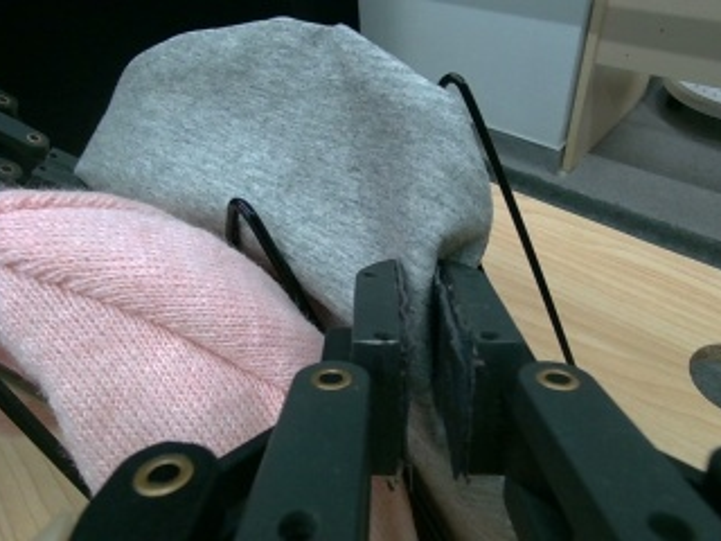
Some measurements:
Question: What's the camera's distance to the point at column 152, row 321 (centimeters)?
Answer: About 9.6 centimeters.

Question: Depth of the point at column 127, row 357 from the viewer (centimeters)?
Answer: About 9.3 centimeters.

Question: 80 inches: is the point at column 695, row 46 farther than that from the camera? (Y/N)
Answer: N.

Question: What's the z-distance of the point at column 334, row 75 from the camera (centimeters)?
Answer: About 15.0 centimeters.

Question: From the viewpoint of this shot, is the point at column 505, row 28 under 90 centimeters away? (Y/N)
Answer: N.

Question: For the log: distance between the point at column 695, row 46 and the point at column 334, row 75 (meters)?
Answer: About 1.229 meters.

